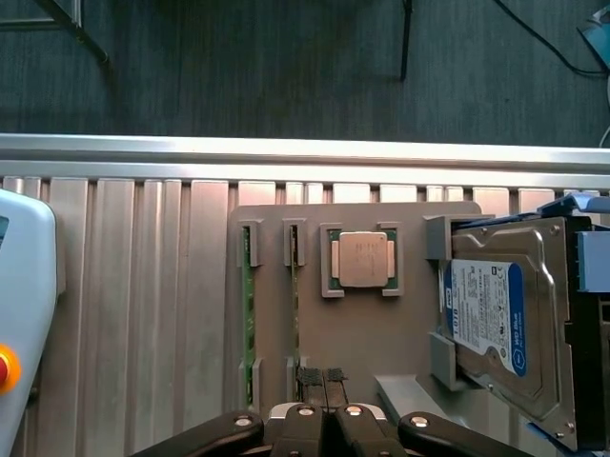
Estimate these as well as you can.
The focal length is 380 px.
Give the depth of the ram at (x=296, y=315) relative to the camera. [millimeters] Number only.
298

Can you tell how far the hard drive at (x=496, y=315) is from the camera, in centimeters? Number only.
21.6

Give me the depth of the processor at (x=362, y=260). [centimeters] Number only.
29.4

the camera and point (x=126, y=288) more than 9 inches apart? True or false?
True

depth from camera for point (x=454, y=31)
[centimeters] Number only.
120.9

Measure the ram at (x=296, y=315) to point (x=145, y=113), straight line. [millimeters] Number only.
1072

